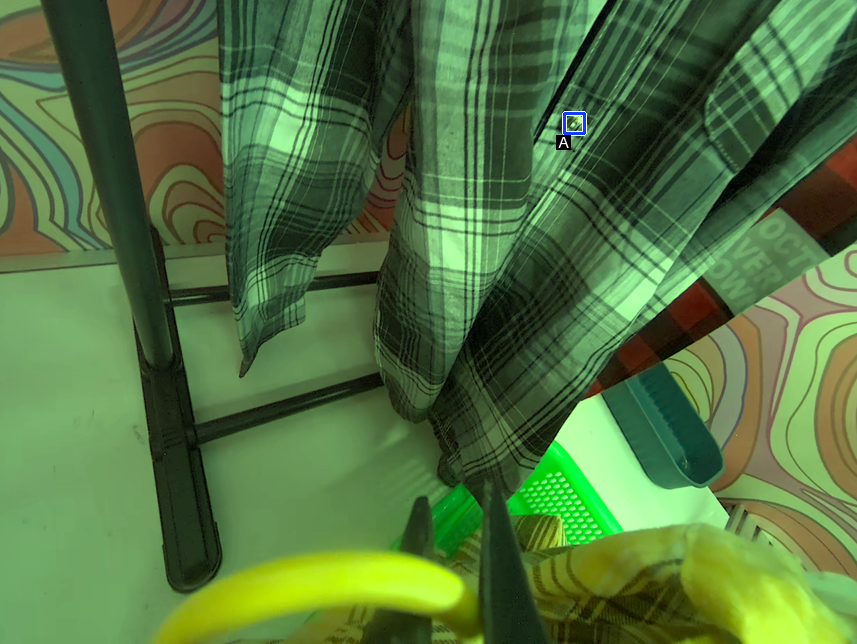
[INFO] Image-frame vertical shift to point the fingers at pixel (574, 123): up
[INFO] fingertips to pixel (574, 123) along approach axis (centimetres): 19.5
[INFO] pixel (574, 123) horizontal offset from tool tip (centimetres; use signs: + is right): 8.8
